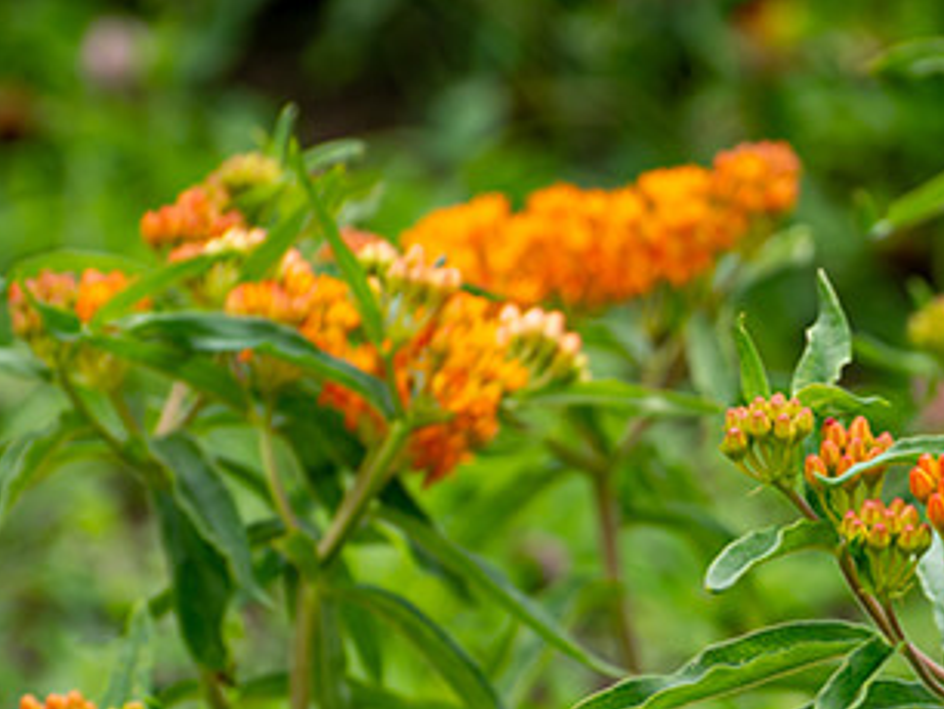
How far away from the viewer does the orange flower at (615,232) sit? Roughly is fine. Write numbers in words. Sixty-four centimetres.
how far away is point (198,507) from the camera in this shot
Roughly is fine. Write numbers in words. Fifty-six centimetres.
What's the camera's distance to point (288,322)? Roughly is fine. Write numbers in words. Fifty-six centimetres.
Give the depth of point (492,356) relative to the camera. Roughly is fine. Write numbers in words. Fifty-six centimetres.
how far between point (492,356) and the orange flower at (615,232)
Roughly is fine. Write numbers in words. Nine centimetres.
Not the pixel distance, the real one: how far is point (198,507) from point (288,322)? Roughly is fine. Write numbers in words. Three centimetres.
